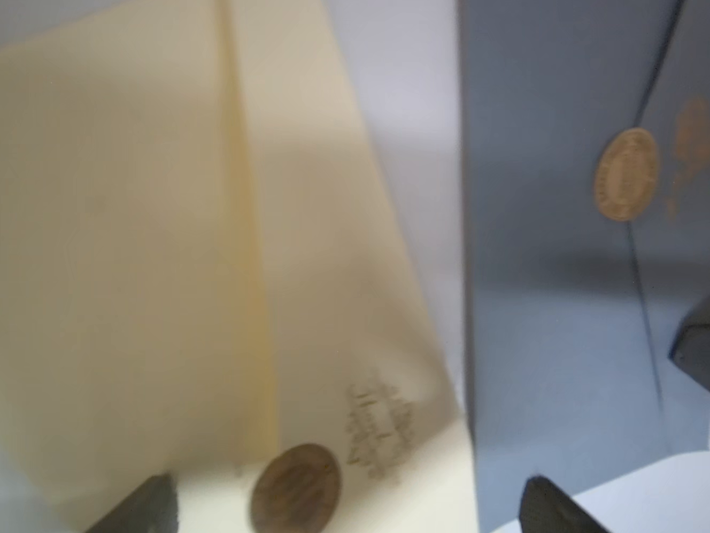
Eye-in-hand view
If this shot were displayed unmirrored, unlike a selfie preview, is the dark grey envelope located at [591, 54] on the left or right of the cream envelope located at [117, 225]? right
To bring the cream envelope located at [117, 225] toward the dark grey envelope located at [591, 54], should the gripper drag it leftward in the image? no
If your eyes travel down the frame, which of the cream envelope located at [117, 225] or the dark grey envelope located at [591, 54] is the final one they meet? the cream envelope
